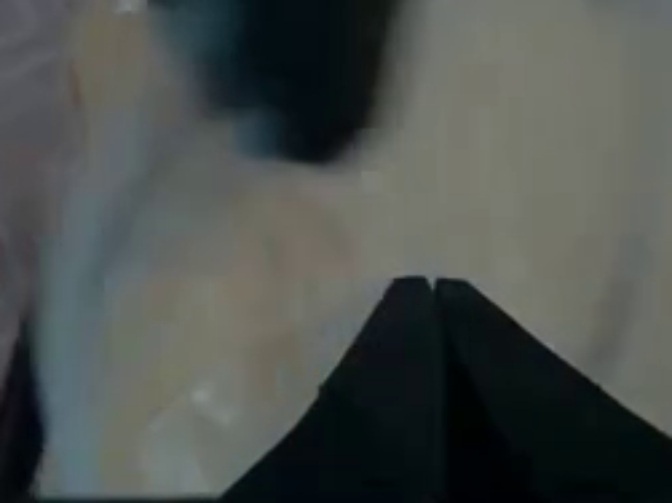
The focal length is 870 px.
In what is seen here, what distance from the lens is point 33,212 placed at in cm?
105.0

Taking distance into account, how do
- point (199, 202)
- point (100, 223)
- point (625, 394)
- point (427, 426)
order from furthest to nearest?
1. point (100, 223)
2. point (199, 202)
3. point (625, 394)
4. point (427, 426)

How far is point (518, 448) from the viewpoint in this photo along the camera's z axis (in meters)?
0.07

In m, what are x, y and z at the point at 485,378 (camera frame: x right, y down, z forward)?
(0.014, 0.011, 0.079)

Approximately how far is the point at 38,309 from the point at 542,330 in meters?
0.26

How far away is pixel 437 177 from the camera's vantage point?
0.27m

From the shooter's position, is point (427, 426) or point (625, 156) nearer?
point (427, 426)

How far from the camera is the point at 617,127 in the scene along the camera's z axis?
0.755ft

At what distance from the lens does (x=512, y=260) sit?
242mm

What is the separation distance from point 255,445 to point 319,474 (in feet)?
0.79

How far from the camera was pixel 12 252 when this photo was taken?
1027mm

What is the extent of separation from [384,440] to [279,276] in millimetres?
249

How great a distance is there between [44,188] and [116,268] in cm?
71.3

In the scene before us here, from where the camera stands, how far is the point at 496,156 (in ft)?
0.85

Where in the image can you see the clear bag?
(376, 258)

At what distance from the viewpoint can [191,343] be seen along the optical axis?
1.121 ft

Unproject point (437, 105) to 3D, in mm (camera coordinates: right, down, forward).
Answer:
(34, -49, 284)

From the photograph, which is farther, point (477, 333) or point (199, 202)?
point (199, 202)
